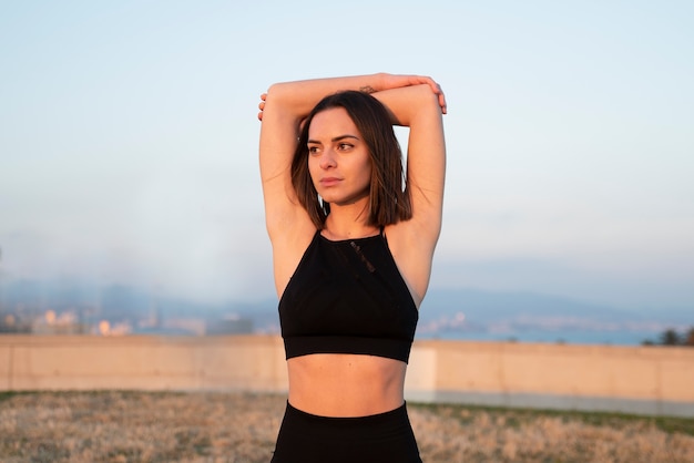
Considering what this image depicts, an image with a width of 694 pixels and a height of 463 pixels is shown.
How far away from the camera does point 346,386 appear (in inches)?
106

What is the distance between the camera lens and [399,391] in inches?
110

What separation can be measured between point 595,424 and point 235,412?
13.6 ft

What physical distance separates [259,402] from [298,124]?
7.59 meters

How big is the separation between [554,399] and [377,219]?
908cm

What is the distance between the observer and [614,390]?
36.6 ft

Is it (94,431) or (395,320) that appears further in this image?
(94,431)

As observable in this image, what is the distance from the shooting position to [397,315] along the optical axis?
2.74 metres

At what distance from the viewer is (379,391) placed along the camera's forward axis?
2711mm

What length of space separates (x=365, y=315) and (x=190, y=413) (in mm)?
6697

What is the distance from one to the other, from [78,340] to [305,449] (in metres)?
9.99

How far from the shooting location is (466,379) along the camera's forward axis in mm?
11750

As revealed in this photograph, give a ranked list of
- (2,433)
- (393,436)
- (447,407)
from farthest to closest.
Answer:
(447,407), (2,433), (393,436)

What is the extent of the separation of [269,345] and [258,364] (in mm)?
331

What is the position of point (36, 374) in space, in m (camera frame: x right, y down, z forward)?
(-4.37, 2.02, 11.65)

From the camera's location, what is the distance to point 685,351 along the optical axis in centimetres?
1089

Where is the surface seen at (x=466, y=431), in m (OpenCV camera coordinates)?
(1.22, 2.04, 8.47)

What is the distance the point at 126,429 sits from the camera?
25.4 feet

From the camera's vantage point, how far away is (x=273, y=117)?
326cm

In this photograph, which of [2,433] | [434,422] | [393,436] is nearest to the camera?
[393,436]

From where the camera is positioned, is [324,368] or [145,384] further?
[145,384]

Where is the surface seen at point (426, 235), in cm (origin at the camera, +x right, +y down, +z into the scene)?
(29, 1, 302)
